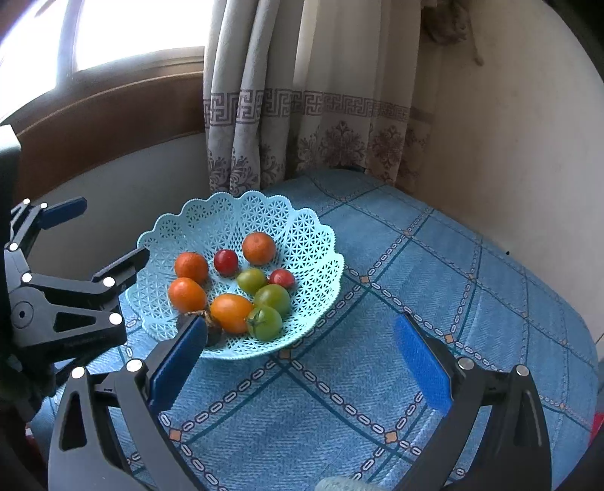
Between pixel (x=396, y=274) and pixel (x=473, y=201), the one lying at greater depth is pixel (x=473, y=201).
The scene depth at pixel (x=355, y=334) is 0.218 m.
Looking through the camera, pixel (x=204, y=129) is about 0.348 m away.
In this image, the depth of pixel (x=130, y=327) is roughly 0.191 m.
